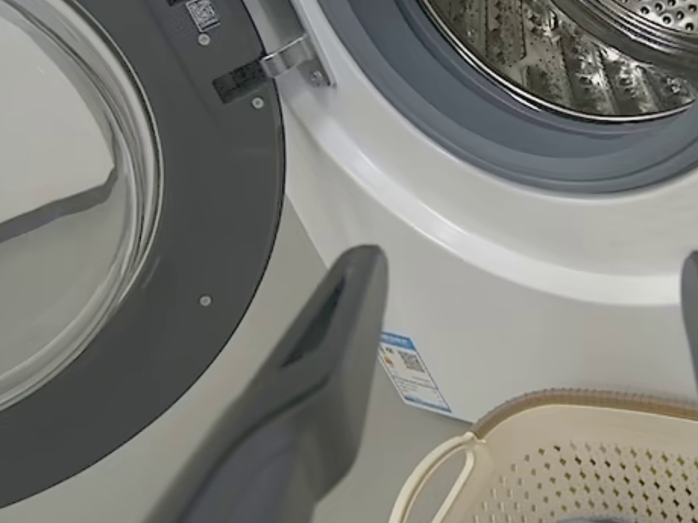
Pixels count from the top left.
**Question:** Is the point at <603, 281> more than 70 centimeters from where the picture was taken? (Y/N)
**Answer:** N.

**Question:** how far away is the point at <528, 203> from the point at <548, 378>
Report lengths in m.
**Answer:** About 0.161 meters.

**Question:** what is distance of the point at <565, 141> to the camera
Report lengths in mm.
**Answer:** About 474 millimeters.

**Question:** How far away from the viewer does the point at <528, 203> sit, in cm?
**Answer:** About 50.0 centimeters.

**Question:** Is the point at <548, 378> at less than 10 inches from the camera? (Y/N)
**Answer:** N.

